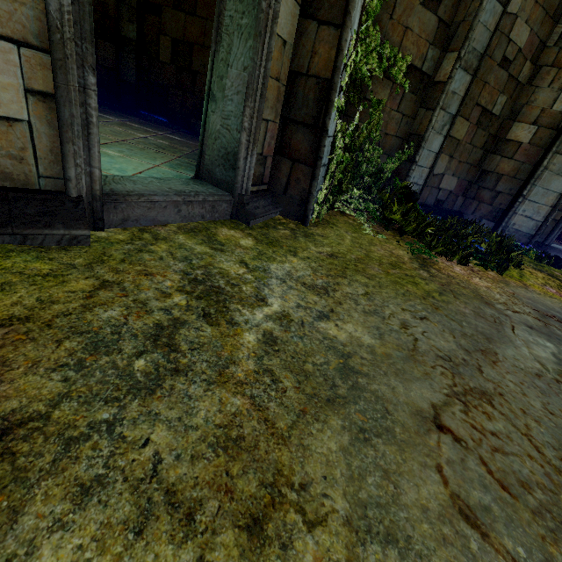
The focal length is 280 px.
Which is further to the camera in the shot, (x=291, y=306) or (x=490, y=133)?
(x=490, y=133)

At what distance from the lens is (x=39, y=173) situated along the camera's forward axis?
224cm

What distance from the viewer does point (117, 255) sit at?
2.43 meters

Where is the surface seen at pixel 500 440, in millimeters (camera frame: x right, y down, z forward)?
(1319, 955, 1685)

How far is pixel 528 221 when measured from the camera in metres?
7.82

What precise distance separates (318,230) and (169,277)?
260 cm

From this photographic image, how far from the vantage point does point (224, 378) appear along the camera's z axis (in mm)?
1577

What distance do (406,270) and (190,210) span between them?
2.84 meters

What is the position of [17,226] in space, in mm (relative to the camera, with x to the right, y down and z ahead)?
(-1977, -411, 2105)

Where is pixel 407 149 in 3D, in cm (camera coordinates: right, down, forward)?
(294, -304, 650)

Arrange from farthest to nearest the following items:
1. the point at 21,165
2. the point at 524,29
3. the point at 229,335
the point at 524,29 > the point at 21,165 > the point at 229,335

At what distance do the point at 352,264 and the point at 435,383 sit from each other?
72.6 inches

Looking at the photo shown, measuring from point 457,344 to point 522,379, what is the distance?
0.52m

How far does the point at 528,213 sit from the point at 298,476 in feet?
32.1

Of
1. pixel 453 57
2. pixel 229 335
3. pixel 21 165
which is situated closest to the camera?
pixel 229 335

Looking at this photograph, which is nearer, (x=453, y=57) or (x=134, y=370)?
(x=134, y=370)

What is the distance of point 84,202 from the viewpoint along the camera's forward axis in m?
2.46

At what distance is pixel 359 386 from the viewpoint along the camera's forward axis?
5.85 ft

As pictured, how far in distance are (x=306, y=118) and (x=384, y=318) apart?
2962 mm

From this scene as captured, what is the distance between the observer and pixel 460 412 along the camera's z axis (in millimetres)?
1787

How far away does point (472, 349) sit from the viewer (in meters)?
2.49

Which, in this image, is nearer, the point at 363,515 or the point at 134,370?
the point at 363,515

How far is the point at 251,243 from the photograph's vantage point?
3.41 meters
